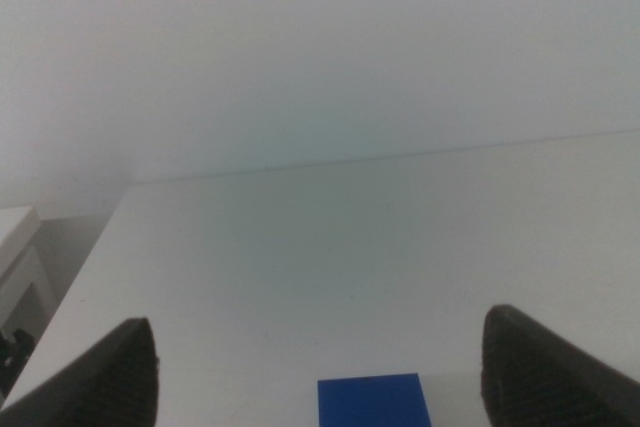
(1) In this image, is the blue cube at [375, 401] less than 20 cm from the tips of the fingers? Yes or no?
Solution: yes
